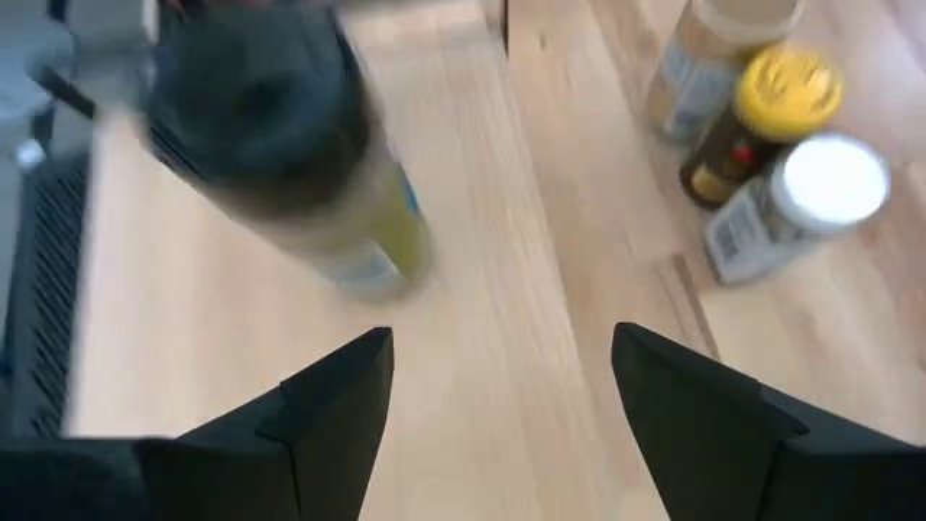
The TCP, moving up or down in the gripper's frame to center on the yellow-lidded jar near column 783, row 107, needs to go 50 mm up.
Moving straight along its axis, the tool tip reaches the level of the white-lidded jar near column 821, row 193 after 124 mm.
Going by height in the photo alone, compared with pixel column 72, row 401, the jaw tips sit higher.
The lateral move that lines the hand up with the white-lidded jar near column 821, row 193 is 159 mm right.
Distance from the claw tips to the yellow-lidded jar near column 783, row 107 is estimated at 221 mm.
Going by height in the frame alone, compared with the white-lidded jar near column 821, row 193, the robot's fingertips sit lower.
